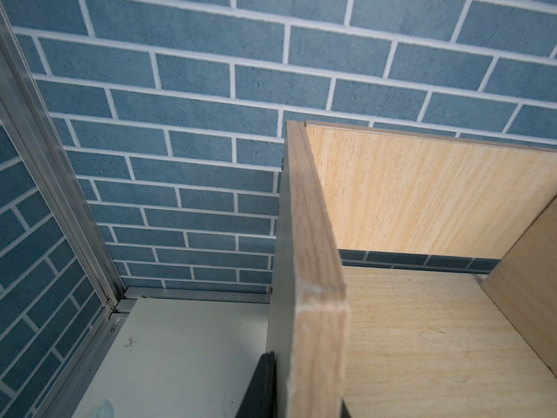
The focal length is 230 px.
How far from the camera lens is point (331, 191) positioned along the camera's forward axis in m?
0.16

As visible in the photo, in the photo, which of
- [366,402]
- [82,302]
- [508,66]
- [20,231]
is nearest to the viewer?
[366,402]

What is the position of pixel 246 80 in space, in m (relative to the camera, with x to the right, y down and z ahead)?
(-0.038, -0.147, 0.296)

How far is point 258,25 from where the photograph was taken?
0.876ft

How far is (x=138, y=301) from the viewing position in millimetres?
467

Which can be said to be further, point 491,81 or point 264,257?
point 264,257

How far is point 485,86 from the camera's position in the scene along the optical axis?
0.28 meters

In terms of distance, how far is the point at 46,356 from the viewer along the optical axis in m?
0.37

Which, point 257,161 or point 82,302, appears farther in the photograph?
point 82,302

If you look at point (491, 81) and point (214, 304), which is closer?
point (491, 81)

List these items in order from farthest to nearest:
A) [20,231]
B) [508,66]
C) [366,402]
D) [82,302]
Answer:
1. [82,302]
2. [20,231]
3. [508,66]
4. [366,402]

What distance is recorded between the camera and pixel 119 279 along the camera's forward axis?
482 mm

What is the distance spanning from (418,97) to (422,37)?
0.198 feet

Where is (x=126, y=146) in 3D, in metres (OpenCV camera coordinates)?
(-0.213, -0.082, 0.349)

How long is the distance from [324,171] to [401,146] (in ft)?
0.17

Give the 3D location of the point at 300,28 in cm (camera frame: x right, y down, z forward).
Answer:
(2.6, -18.7, 26.6)

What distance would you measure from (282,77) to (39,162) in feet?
1.10

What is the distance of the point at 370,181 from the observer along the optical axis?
0.16m

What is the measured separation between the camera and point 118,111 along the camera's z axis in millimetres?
325

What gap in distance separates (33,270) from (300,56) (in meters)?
0.45

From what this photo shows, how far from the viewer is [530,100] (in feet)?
0.94

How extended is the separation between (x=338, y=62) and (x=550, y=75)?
26.4cm

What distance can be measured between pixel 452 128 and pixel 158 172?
42.8cm
